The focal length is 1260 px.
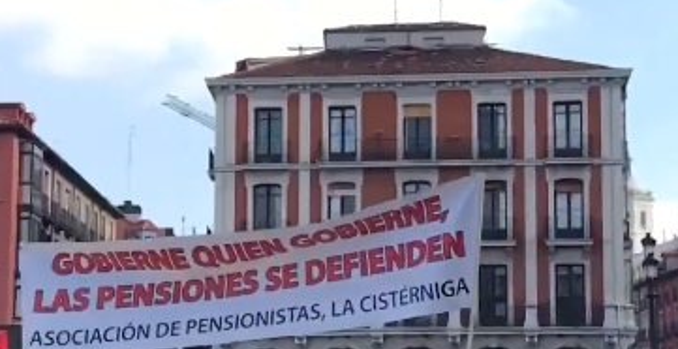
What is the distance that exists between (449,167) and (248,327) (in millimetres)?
34839

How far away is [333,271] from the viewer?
10422 millimetres

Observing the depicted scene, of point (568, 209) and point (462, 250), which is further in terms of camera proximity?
point (568, 209)

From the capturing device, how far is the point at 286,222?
44.8 m

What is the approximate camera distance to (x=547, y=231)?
43888 mm

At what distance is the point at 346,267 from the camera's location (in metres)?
10.4

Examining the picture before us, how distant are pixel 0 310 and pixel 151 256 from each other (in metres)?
36.0

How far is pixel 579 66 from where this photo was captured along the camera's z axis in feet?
146

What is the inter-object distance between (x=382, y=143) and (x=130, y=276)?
3495 cm

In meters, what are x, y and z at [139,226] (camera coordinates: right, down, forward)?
(-11.20, 2.96, 72.42)

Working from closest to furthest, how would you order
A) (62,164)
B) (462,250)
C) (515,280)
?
1. (462,250)
2. (515,280)
3. (62,164)

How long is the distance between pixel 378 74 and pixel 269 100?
4004 millimetres

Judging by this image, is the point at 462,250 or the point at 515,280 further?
the point at 515,280

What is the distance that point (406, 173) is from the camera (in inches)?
1772

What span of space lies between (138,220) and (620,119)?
3719cm

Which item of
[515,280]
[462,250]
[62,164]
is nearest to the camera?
[462,250]

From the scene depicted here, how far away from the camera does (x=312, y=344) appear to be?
43227 mm

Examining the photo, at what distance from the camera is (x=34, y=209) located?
47367mm

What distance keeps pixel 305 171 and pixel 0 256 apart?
1118 centimetres

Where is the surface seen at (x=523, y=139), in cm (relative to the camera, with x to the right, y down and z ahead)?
(654, -125, 4453)

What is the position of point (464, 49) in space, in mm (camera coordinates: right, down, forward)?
(4737, -4688, 47385)

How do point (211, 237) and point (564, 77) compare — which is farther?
point (564, 77)

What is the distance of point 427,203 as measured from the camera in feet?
33.4
